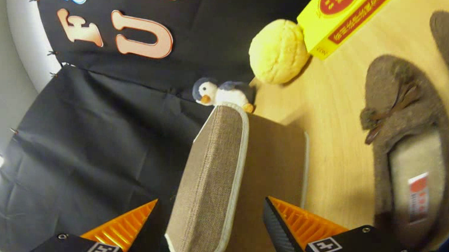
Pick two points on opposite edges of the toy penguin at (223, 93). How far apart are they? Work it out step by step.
Real size ≈ 19.7 cm
Edge pixels: (193, 88), (253, 98)
Size in pixels = √((253 - 193)² + (98 - 88)²) = 61 px
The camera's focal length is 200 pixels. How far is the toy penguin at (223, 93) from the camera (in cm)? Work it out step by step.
Depth = focal length · real size / size in pixels = 200 · 19.7 / 61 = 64.6 cm
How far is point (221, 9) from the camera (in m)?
0.564
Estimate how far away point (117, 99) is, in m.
1.092
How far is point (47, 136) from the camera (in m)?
0.852
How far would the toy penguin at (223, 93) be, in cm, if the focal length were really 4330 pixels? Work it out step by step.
Depth = focal length · real size / size in pixels = 4330 · 19.7 / 61 = 1398.4 cm
